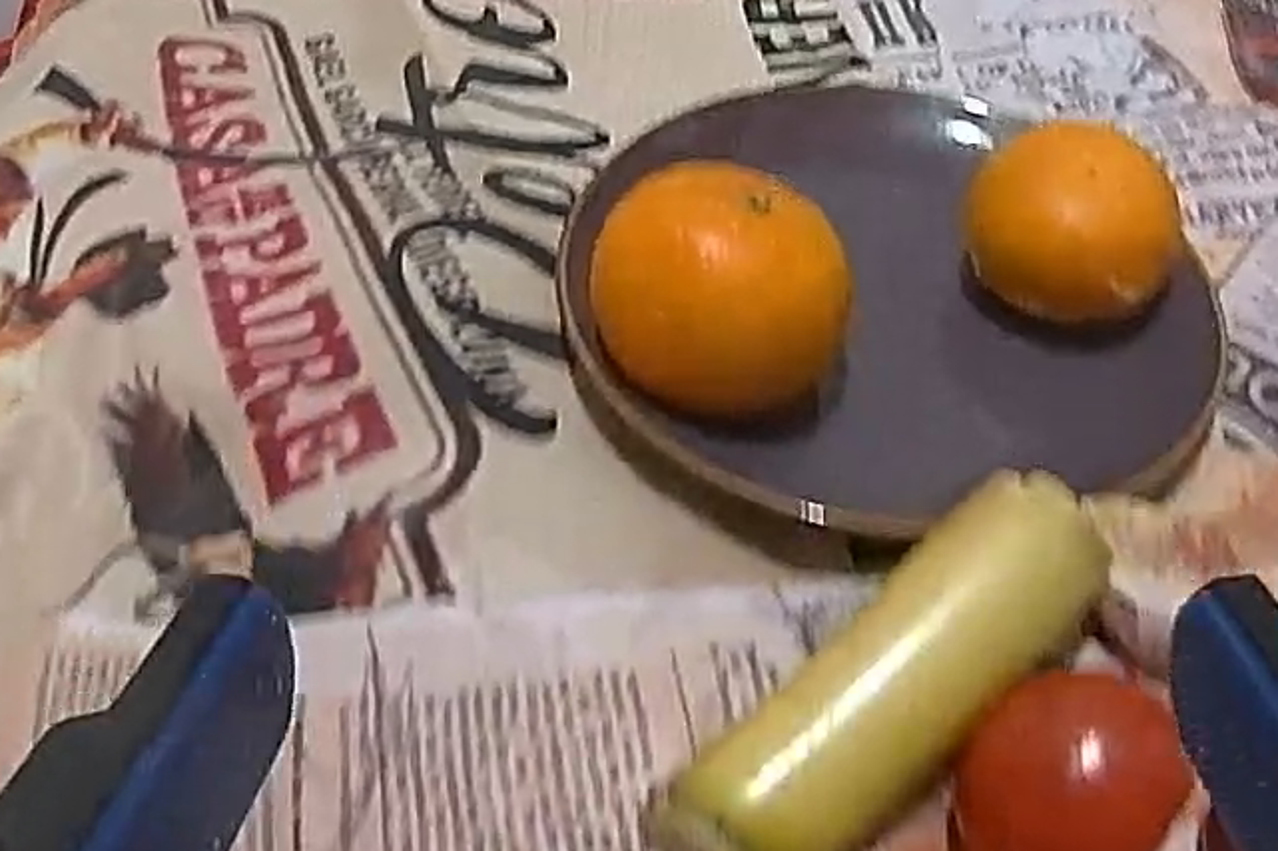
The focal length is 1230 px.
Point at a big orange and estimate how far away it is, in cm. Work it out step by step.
Pixel: (714, 272)
Opposite edges: (589, 290), (850, 290)
Span in the image = 850 - 589 = 261 px
True span ≈ 6.5 cm
Distance from the camera = focal length × true span / span in the image = 1230 × 6.5 / 261 = 30.6 cm
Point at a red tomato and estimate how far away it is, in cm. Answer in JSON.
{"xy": [1069, 776], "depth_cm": 21.1}
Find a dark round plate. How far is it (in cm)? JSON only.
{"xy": [948, 387], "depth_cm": 33.9}
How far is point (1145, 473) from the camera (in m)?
0.295
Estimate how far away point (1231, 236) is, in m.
0.397
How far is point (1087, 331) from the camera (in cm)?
35.7
